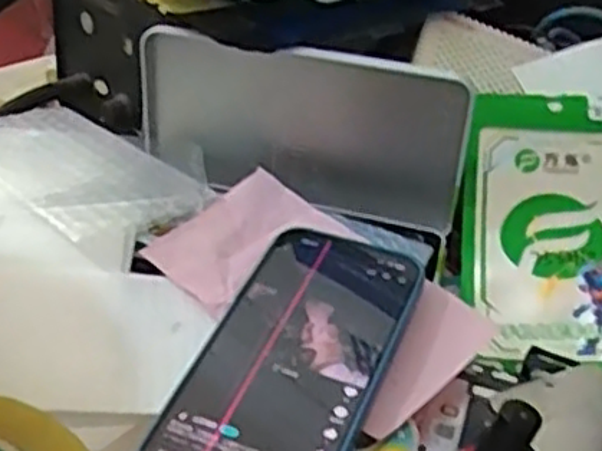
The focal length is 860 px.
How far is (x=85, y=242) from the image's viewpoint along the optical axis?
429 mm

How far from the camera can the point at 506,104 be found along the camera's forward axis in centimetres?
50.9

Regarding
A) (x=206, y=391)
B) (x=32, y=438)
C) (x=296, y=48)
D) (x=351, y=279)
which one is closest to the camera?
(x=32, y=438)

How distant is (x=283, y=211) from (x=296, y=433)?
154 mm

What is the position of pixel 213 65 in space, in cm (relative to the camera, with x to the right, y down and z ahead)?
(-5.0, -9.1, 48.6)

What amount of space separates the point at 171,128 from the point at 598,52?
270mm

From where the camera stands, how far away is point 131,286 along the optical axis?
0.43 m

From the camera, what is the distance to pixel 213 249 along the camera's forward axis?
454 mm

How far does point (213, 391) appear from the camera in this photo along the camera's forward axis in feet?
1.24

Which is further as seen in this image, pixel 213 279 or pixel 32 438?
pixel 213 279

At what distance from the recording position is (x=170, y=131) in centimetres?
52.2

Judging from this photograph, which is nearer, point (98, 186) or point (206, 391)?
point (206, 391)

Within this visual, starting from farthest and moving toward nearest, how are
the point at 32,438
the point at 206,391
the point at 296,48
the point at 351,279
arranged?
the point at 296,48 → the point at 351,279 → the point at 206,391 → the point at 32,438

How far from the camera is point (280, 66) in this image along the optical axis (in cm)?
47.7

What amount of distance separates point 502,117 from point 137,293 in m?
0.23

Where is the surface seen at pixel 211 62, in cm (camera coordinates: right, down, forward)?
(-5.0, -9.2, 48.5)

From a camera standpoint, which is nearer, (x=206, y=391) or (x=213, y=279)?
(x=206, y=391)

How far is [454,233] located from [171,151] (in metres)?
0.18

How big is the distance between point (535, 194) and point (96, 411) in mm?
270

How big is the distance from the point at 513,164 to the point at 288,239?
142mm

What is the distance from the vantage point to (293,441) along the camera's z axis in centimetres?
35.8

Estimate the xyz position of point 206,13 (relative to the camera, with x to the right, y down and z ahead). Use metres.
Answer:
(-0.053, -0.118, 0.477)

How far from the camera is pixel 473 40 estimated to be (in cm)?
54.7
